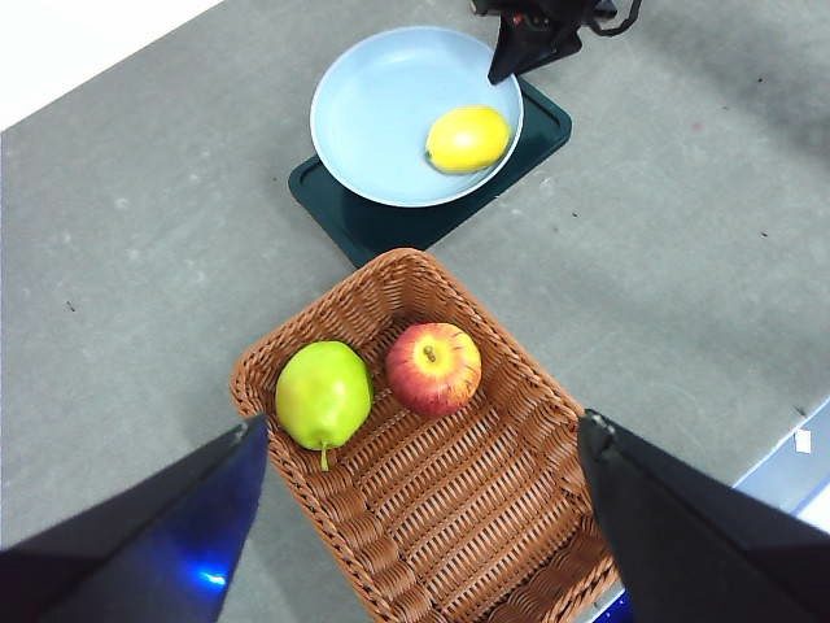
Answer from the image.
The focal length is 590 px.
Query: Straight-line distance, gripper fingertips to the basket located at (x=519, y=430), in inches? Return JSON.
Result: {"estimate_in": 14.1}
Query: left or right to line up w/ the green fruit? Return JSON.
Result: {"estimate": "left"}
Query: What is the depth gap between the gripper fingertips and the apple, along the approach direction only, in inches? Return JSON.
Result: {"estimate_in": 11.0}
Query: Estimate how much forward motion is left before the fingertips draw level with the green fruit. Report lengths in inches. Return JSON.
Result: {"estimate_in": 10.7}
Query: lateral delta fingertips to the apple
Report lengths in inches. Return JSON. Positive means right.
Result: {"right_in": 0.3}
